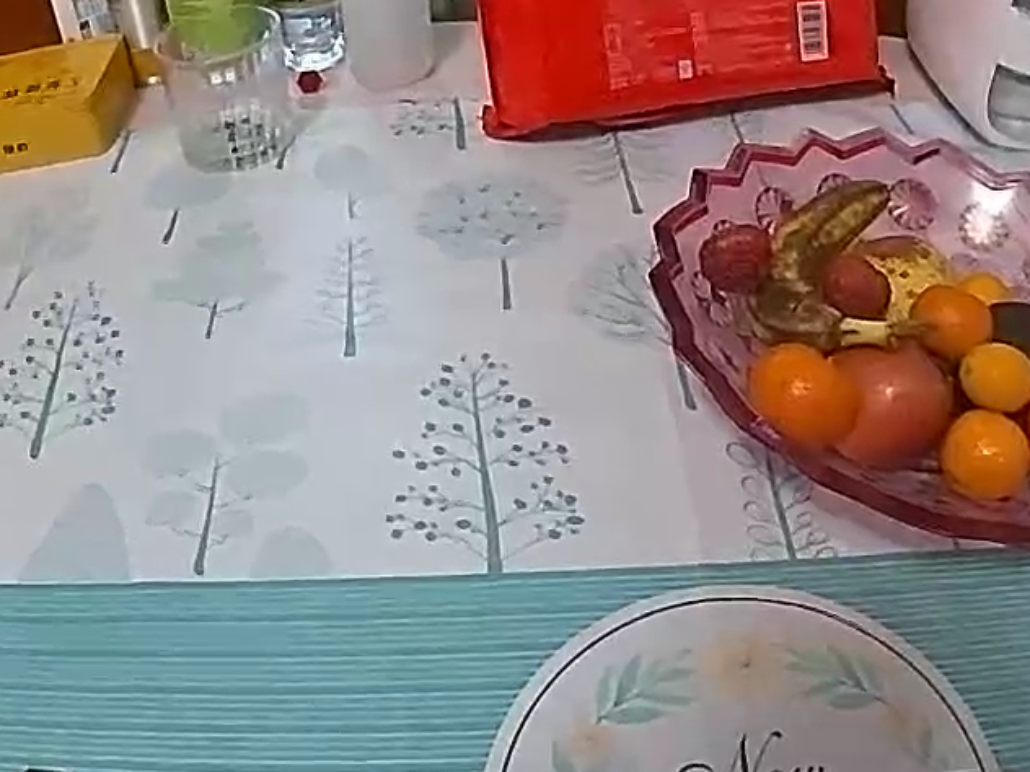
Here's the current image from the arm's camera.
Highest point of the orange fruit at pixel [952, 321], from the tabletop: 7 cm.
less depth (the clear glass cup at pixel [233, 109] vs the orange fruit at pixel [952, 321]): The orange fruit.
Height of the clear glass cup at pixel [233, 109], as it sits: 8 cm.
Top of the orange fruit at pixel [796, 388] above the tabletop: 7 cm.
